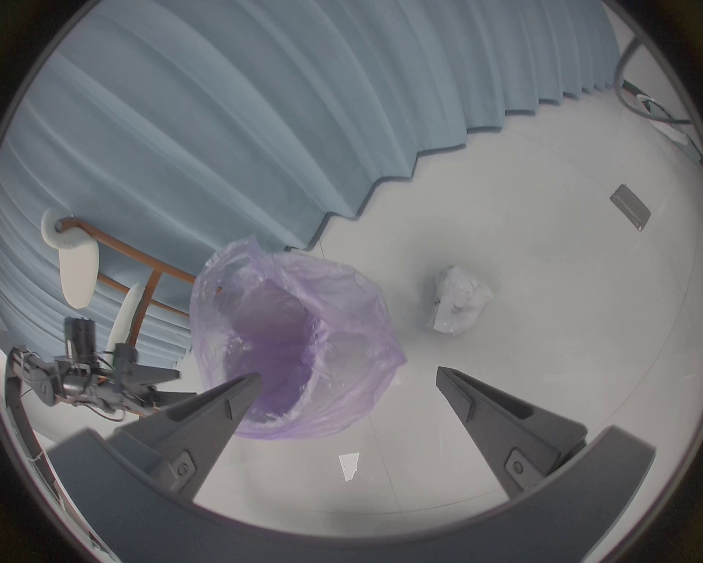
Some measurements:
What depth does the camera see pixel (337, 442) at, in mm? approx. 309 millimetres
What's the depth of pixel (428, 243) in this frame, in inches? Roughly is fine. approx. 17 inches
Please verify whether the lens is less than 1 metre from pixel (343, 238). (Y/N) Y
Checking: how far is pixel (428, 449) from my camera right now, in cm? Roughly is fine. approx. 22 centimetres
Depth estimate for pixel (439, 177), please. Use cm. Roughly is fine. approx. 49 centimetres
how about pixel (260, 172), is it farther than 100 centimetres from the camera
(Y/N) N
